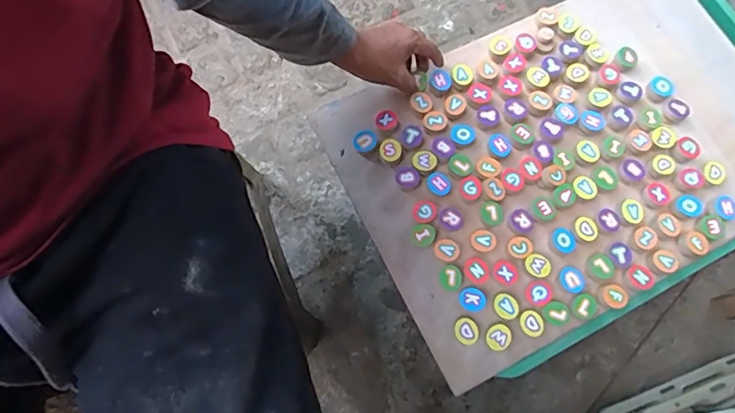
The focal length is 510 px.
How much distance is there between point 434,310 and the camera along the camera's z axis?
61.5cm

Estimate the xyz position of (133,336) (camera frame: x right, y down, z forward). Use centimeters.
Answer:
(-14.1, 7.9, 30.7)

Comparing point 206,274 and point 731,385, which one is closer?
point 206,274

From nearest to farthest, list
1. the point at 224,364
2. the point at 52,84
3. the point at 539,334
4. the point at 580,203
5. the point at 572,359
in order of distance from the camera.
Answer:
the point at 52,84
the point at 224,364
the point at 539,334
the point at 580,203
the point at 572,359

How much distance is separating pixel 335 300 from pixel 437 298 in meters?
0.357

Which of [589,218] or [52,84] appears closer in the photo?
[52,84]

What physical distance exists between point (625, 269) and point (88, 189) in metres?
0.592

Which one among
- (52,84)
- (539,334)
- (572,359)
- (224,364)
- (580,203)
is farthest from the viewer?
(572,359)

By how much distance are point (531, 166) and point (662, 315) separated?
0.513 meters

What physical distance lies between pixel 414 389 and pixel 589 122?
20.87 inches

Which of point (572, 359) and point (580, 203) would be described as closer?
point (580, 203)

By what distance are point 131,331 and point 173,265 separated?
48 mm

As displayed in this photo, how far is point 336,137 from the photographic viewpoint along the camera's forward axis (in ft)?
2.224

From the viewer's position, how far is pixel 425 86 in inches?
26.94

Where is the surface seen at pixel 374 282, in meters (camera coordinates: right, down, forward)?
(0.012, 0.142, 0.943)

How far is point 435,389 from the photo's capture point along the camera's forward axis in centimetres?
89.3

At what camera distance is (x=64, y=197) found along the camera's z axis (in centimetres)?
30.3

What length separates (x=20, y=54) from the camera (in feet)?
0.682

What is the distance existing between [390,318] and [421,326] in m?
0.316

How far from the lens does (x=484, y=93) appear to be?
2.236 ft

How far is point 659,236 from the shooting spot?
64.5cm

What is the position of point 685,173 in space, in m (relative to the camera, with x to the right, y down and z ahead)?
(0.411, -0.043, 0.656)

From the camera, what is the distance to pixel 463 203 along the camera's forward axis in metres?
0.655
